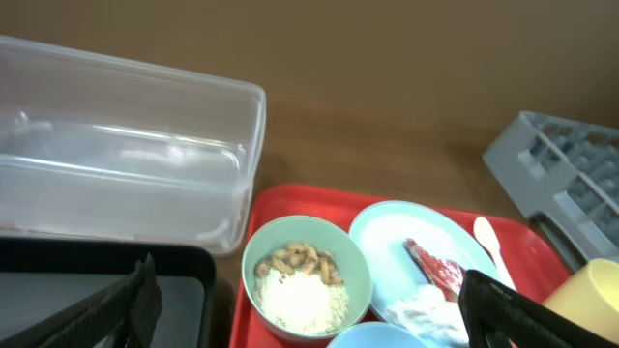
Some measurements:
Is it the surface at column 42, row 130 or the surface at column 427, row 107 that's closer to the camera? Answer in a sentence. The surface at column 42, row 130 is closer to the camera.
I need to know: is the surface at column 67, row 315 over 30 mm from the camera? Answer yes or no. yes
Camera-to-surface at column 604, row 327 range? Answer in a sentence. I'd estimate 289 mm.
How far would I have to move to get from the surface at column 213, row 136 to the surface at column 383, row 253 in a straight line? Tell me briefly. About 275 mm, straight-line.
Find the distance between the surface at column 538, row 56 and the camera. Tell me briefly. Approximately 572 mm.
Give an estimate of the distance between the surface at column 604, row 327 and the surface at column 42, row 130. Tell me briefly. 649 mm
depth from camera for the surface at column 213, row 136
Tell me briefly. Around 439 mm.
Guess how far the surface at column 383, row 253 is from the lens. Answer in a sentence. I'd estimate 367 mm.
